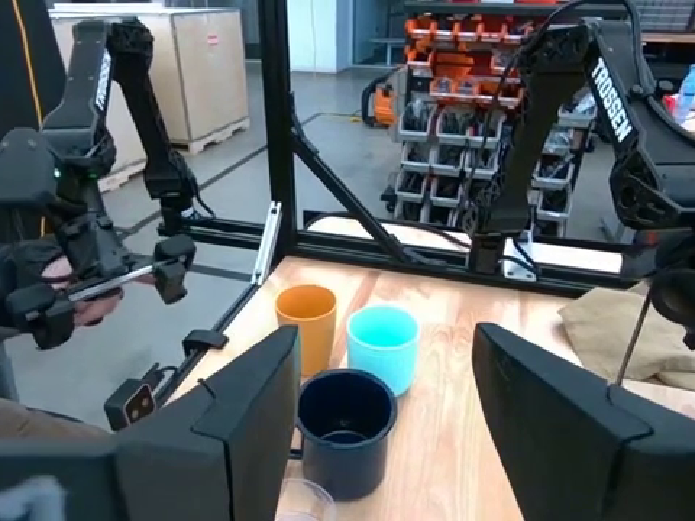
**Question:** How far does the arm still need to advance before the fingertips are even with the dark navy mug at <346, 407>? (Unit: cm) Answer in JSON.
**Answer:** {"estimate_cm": 31.6}

